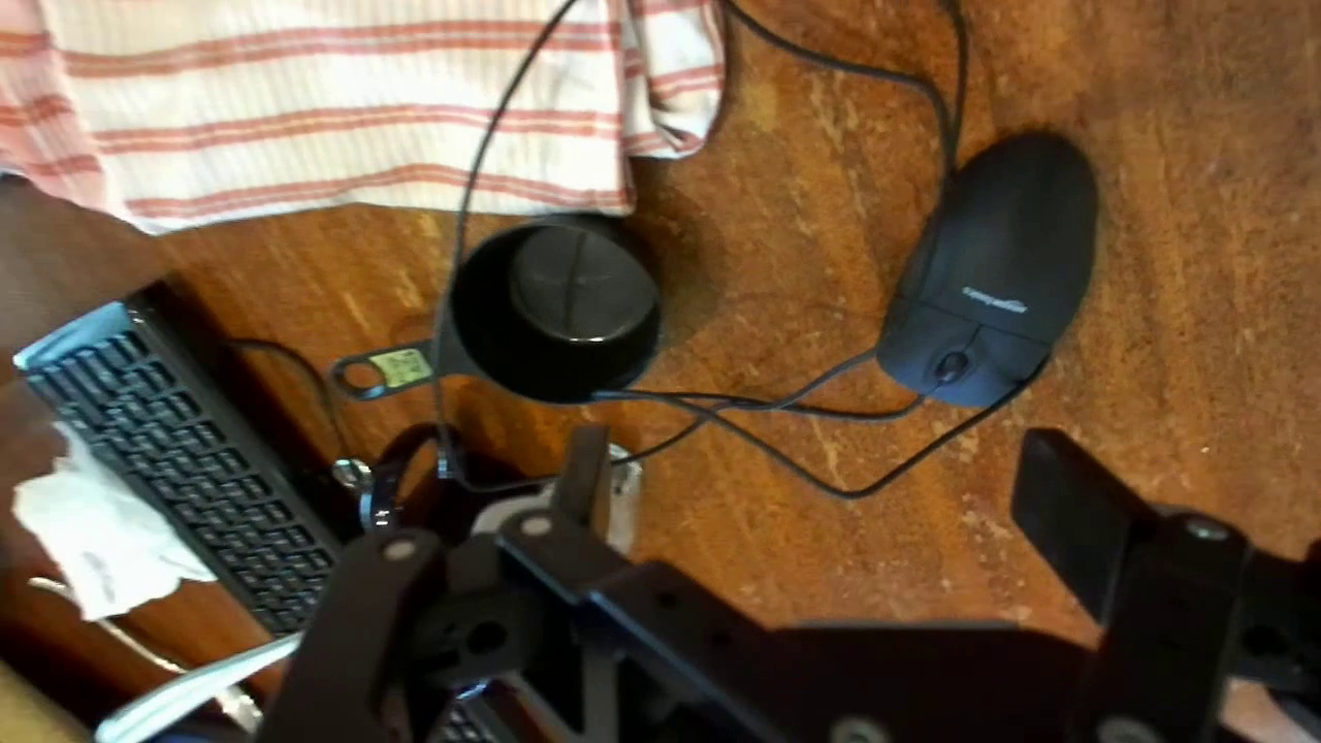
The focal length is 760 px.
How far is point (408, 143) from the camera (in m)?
0.29
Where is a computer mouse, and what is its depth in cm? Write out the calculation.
Pixel: (997, 271)
Opposite edges: (938, 398), (1064, 138)
Size in pixels = √((1064 − 938)² + (398 − 138)²) = 289 px
True size ≈ 10.2 cm
Distance from the camera = focal length × true size / size in pixels = 760 × 10.2 / 289 = 26.8 cm
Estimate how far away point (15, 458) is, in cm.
50.3
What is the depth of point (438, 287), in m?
0.35
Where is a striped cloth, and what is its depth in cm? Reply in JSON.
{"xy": [199, 111], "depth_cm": 29.0}
